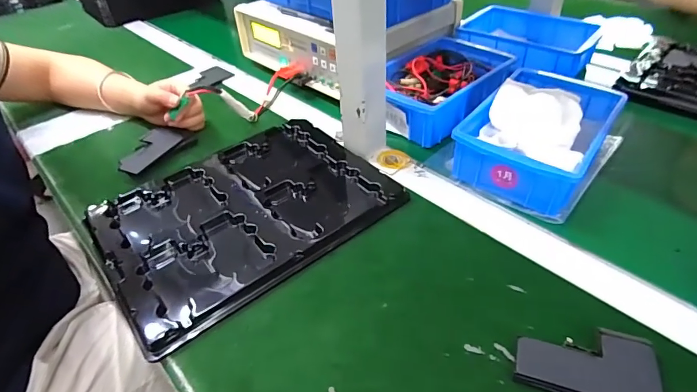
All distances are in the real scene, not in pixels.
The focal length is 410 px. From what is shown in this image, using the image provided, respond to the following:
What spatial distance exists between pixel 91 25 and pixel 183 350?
0.88 m

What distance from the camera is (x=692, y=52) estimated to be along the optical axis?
2.246ft

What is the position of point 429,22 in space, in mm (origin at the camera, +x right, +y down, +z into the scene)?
(124, -265, 633)

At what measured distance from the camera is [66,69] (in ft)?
2.08

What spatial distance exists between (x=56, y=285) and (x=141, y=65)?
455 millimetres

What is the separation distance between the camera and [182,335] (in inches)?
13.35

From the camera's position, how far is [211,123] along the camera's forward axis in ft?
1.95

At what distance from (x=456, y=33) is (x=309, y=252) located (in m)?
0.49

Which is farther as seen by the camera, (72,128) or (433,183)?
(72,128)

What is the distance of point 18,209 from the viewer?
52.0 centimetres

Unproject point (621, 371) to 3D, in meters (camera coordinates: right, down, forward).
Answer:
(0.197, 0.127, 0.298)

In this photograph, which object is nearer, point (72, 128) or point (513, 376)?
point (513, 376)

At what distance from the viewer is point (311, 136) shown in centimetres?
53.2

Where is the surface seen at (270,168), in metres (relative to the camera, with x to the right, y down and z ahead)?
(-0.097, -0.034, 0.513)

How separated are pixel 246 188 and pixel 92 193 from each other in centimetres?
19.0

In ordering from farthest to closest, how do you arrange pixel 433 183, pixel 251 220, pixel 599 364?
pixel 433 183
pixel 251 220
pixel 599 364

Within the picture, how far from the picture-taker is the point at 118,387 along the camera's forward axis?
559mm

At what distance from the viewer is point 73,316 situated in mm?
593

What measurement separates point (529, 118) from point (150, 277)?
16.64 inches

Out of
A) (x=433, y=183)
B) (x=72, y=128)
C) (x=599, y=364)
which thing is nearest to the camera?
(x=599, y=364)

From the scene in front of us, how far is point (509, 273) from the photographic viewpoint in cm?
38.3

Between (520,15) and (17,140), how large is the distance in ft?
2.69

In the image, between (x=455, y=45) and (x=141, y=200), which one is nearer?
(x=141, y=200)
